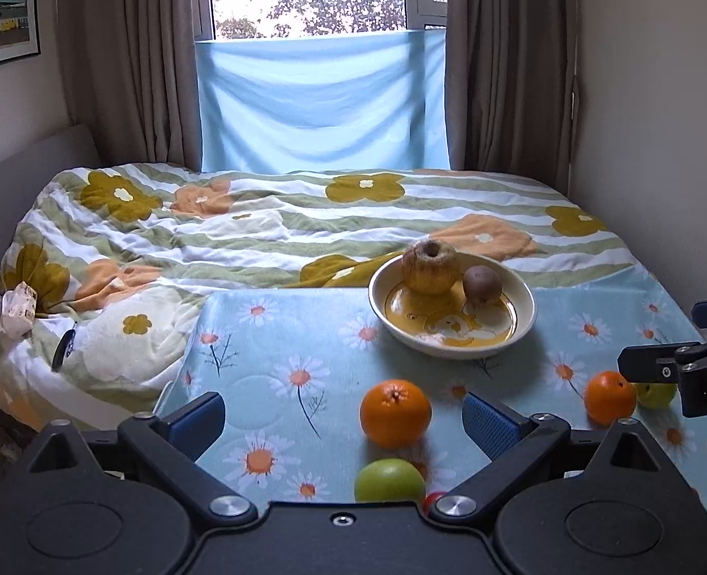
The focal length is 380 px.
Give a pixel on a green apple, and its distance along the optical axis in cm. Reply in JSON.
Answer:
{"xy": [389, 480], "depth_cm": 24.1}

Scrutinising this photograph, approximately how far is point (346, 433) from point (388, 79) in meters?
1.571

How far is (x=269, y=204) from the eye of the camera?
3.866 feet

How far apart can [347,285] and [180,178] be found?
103.4cm

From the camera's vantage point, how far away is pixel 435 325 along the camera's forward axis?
1.417ft

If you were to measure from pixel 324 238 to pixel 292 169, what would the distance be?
814 mm

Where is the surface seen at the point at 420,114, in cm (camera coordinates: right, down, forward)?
(30.2, -77.8, 158.7)

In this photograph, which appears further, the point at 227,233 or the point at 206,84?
the point at 206,84

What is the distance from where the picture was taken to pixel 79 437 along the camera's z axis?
72 millimetres

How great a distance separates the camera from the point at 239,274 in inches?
35.61

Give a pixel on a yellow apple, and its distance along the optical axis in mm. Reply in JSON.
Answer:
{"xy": [429, 267], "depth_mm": 440}

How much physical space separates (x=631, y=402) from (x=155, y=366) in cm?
74.8

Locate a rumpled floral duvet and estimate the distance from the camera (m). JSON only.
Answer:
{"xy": [246, 230], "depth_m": 1.078}

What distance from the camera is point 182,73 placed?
52.46 inches

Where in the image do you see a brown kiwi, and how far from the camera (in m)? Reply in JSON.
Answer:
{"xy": [482, 285], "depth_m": 0.440}

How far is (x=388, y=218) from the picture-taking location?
1094 millimetres

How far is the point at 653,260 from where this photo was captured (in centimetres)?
94.8

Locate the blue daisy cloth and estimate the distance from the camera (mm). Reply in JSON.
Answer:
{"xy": [272, 364], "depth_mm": 399}

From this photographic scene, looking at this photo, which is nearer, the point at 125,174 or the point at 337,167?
the point at 125,174

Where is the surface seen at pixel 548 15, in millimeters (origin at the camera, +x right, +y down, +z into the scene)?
(795, -1118, 1117)

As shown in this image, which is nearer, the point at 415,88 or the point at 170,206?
the point at 170,206

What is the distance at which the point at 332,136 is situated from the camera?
1.626m
